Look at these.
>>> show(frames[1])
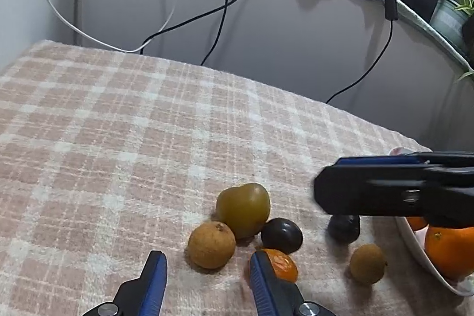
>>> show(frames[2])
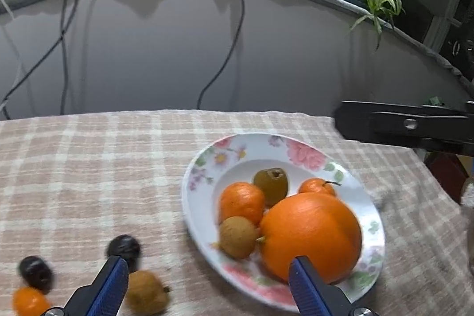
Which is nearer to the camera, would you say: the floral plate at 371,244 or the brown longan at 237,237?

the brown longan

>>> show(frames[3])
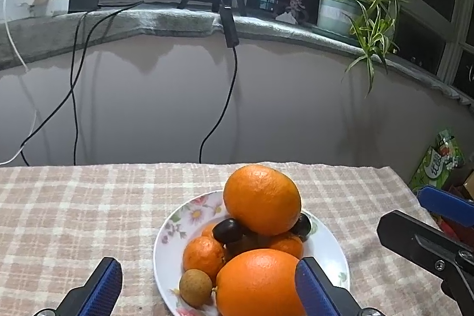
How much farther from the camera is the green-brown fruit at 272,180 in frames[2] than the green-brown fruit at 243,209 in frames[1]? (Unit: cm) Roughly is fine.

7 centimetres

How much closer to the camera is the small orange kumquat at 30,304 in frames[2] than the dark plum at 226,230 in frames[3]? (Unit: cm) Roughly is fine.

10 centimetres

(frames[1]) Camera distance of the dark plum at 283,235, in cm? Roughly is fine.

around 15 centimetres

